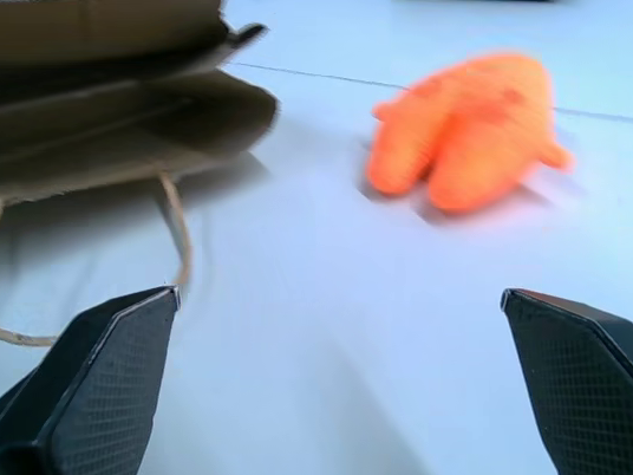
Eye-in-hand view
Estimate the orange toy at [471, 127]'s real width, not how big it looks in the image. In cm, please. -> Width-wise, the orange toy at [471, 127] comes in at 9.3 cm.
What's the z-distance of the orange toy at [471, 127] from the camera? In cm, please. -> The depth of the orange toy at [471, 127] is 21.9 cm.
